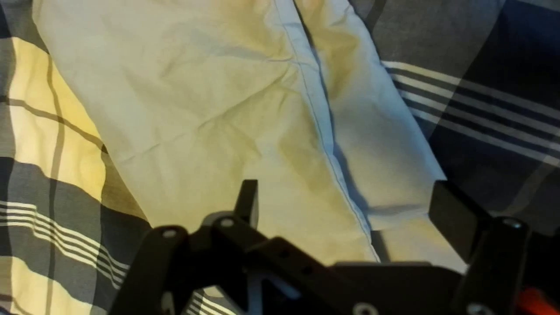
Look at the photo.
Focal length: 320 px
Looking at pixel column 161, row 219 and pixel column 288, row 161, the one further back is pixel column 161, row 219.
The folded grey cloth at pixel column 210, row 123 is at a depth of 0.292 metres.
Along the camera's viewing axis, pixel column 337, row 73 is 0.257 metres out.
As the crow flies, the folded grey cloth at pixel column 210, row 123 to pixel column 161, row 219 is 0.110 metres.
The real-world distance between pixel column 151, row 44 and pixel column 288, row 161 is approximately 0.174 metres.
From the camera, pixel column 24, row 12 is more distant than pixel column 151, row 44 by 0.048 metres.
